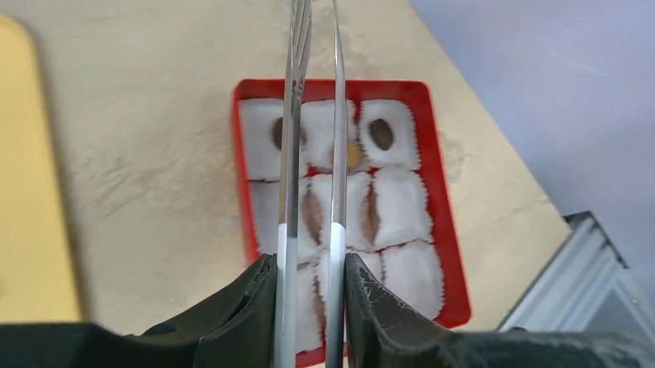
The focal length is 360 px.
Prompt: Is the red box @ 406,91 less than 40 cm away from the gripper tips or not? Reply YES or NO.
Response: YES

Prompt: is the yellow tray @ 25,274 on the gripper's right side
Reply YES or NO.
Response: NO

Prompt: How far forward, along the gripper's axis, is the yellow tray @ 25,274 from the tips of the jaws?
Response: 6.6 cm

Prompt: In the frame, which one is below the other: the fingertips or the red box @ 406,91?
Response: the fingertips

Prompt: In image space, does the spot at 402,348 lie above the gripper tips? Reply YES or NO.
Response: NO

